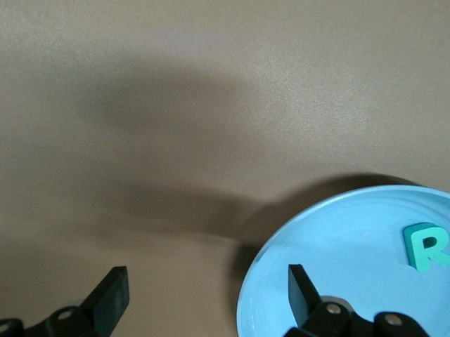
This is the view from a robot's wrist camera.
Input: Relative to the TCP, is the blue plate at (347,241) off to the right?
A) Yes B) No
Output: A) Yes
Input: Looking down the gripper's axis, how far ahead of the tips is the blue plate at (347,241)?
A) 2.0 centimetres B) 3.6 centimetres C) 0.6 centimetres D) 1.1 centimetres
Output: B) 3.6 centimetres
